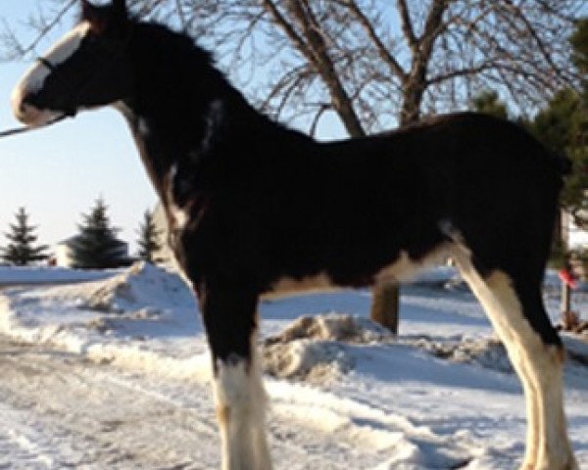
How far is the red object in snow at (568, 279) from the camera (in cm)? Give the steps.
Endpoints: (560, 270), (576, 286)
Actual size ~ 25.6 cm
Size in the image = sqrt((576 - 560)**2 + (286 - 270)**2) = 23 px
Focal length ~ 940 px
Distance = focal length * actual size / size in the image = 940 * 25.6 / 23 = 1046.3 cm
